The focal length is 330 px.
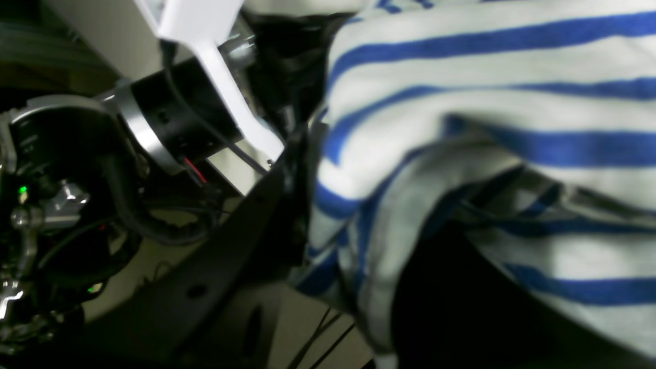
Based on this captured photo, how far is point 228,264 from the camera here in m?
0.065

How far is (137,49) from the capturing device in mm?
405

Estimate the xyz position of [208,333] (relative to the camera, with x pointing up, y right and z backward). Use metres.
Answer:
(-0.023, -0.019, -0.052)

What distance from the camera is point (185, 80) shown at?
0.211 metres

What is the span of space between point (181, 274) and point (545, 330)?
6.3 cm

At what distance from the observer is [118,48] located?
432 millimetres

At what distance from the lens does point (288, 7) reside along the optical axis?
0.261m

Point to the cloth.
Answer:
(491, 82)

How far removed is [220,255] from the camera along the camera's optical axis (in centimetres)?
6.7

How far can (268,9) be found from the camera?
27.3cm

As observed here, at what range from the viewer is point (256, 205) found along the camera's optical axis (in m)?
0.082

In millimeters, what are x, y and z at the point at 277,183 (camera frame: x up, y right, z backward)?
(0, -14, -90)
